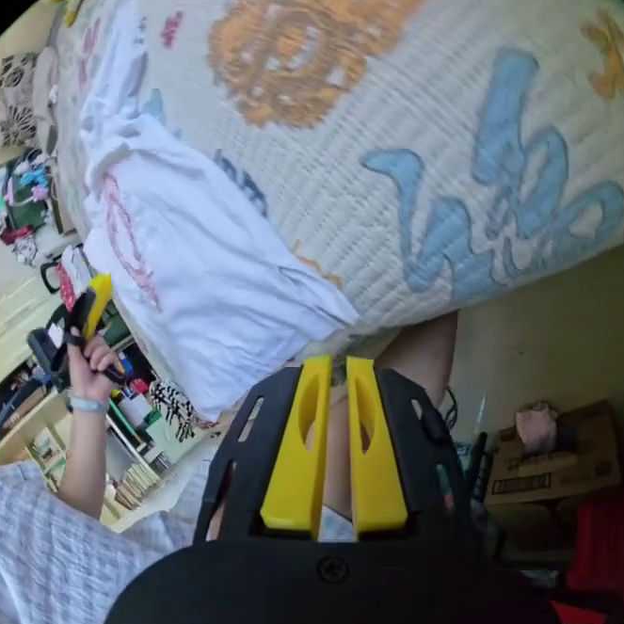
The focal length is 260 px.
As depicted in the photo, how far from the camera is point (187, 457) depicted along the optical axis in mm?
2440

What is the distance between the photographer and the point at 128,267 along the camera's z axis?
565mm

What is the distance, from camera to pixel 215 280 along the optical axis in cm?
32.4

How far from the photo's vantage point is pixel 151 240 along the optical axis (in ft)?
1.308

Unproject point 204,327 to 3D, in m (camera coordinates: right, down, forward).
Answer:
(-0.173, 0.019, 0.411)

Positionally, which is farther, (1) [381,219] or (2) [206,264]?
(2) [206,264]

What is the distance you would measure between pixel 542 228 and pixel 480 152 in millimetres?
57

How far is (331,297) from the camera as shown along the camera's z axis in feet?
0.702

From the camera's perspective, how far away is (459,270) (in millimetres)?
158

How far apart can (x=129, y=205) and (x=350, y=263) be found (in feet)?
1.440

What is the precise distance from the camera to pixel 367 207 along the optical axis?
6.34 inches

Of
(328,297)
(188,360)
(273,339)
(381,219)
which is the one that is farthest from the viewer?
(188,360)

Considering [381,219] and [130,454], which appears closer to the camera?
[381,219]

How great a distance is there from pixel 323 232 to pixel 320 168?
44 millimetres

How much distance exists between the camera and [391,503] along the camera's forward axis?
52 millimetres

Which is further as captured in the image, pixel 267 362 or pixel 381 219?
pixel 267 362

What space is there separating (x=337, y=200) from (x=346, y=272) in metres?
0.052

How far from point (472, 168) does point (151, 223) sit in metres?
0.424

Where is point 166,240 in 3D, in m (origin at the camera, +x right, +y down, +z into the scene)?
(-0.214, -0.112, 0.362)

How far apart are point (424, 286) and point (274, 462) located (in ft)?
0.511

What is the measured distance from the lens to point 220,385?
0.504 meters

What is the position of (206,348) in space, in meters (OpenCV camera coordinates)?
(-0.187, 0.059, 0.448)

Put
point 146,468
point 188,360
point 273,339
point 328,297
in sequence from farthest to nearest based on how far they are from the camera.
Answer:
point 146,468, point 188,360, point 273,339, point 328,297
